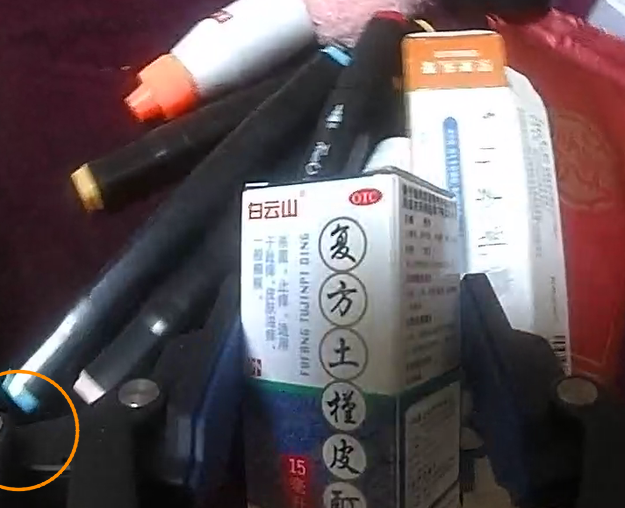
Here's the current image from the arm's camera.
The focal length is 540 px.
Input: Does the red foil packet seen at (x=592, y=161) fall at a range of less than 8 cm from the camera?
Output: no
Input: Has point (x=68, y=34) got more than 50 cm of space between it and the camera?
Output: no
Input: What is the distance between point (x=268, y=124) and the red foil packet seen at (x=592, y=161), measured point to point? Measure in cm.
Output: 10.6 cm
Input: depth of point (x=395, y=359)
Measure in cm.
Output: 9.0 cm
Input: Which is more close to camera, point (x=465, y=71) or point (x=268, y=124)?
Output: point (x=465, y=71)
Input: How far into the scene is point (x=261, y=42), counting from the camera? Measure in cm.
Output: 17.2 cm
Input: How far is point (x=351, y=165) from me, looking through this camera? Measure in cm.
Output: 14.5 cm
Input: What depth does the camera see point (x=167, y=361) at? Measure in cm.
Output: 9.5 cm
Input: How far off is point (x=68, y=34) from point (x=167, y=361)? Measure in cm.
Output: 16.4 cm
